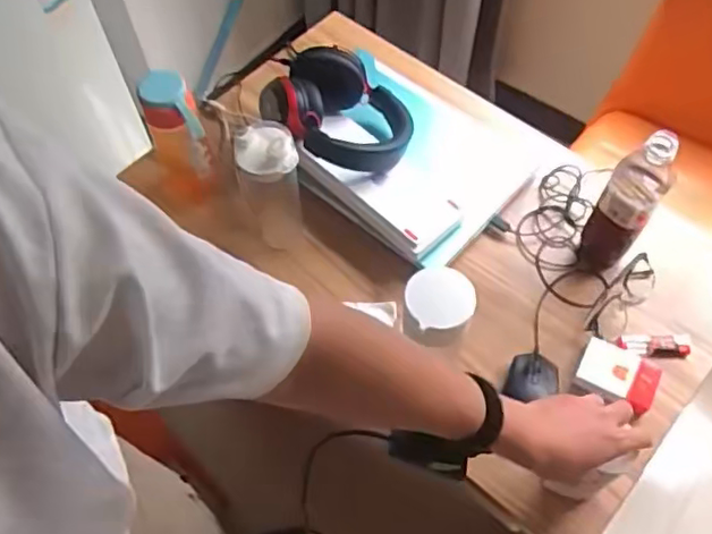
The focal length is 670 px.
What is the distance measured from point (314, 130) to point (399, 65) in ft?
0.998

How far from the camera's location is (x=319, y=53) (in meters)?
0.936

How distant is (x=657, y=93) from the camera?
4.572 feet

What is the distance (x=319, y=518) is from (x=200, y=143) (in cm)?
85.8

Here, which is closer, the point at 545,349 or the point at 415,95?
the point at 545,349

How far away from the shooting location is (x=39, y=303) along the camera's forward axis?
26.4cm

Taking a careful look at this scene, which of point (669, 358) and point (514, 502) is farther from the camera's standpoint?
point (669, 358)

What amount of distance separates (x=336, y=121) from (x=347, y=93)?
0.043m

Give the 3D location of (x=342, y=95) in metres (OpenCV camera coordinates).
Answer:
(-0.019, -0.246, 0.961)

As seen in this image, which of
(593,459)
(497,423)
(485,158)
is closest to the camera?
(497,423)

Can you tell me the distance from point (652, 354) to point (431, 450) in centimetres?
42.6

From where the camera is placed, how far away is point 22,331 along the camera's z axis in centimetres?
26.9

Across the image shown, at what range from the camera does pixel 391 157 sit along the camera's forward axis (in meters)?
0.887

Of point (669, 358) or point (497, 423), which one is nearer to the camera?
point (497, 423)

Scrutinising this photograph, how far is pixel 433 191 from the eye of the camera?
904 millimetres

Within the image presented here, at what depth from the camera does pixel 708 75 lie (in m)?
1.312

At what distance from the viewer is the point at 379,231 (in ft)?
2.947

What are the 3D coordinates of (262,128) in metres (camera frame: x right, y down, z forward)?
(-0.111, -0.165, 0.797)

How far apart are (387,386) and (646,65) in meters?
1.202

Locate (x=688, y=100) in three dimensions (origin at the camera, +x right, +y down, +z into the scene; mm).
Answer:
(679, -340, 1362)

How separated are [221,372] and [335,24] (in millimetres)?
912

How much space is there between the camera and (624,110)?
4.794 ft

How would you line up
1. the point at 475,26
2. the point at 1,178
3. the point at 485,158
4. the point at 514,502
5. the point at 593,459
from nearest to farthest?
the point at 1,178, the point at 593,459, the point at 514,502, the point at 485,158, the point at 475,26
